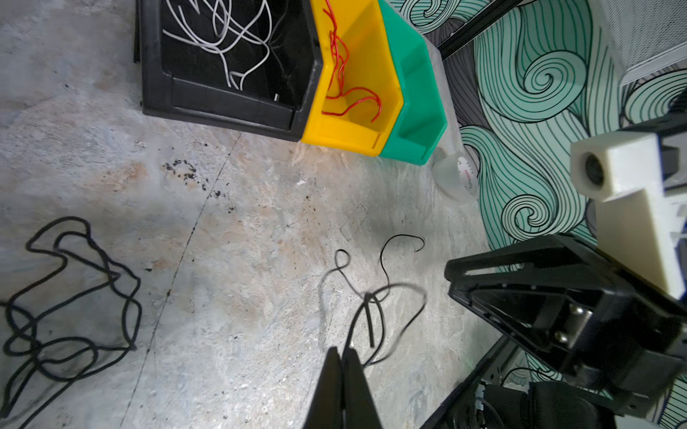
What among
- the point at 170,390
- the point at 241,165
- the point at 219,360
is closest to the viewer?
the point at 170,390

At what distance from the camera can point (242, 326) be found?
0.622ft

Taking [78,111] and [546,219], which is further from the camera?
[546,219]

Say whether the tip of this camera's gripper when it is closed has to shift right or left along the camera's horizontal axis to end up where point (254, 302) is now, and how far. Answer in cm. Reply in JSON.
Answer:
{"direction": "left", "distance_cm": 6.9}

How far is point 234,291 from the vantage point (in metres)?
0.191

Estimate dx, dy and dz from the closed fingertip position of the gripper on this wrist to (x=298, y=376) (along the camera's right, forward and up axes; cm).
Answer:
(-3.4, 11.5, -7.6)

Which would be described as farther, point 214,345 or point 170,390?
point 214,345

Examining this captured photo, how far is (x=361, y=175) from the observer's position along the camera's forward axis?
12.96 inches

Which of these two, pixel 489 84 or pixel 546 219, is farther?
pixel 489 84

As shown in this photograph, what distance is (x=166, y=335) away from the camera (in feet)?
0.519

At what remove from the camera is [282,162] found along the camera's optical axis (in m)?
0.249

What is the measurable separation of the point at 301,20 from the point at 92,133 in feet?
0.569

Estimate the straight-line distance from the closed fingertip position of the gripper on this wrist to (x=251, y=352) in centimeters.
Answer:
12.6

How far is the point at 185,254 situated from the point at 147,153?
0.073 meters

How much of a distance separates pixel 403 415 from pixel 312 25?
38.6 centimetres

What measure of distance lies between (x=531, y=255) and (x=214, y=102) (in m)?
0.254

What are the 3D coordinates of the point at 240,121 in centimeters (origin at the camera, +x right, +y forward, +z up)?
(-7.8, 19.3, 7.4)

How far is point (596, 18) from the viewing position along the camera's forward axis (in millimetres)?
504

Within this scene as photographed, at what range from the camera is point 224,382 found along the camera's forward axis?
0.174 metres

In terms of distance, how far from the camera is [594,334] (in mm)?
142

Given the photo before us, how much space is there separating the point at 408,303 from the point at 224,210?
26.0 cm

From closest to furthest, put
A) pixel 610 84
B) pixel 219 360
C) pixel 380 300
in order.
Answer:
pixel 219 360, pixel 380 300, pixel 610 84

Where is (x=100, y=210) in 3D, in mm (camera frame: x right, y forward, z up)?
(-149, 151, 6)

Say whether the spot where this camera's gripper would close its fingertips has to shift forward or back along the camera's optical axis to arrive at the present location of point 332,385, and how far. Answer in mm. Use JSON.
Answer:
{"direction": "back", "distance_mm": 22}

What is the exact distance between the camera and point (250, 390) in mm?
183

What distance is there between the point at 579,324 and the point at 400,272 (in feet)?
0.663

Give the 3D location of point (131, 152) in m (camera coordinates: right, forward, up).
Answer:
(-0.144, 0.168, 0.045)
